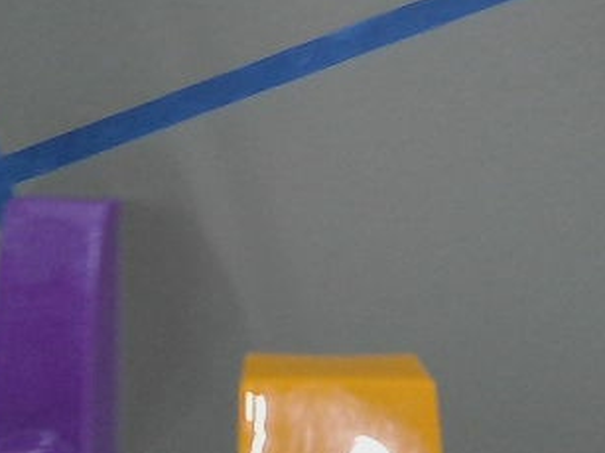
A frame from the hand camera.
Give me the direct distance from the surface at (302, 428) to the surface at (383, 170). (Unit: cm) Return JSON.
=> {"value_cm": 16.1}
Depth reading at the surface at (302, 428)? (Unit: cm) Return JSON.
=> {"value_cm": 13.9}
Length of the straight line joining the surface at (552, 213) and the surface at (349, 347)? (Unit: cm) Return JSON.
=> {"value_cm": 7.7}
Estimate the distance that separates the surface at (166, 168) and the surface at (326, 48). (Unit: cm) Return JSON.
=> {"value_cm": 6.4}
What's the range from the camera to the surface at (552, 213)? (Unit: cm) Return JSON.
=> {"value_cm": 29.1}
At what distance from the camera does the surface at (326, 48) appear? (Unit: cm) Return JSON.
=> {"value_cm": 28.7}
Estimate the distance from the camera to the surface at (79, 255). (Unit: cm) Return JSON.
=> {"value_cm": 26.8}
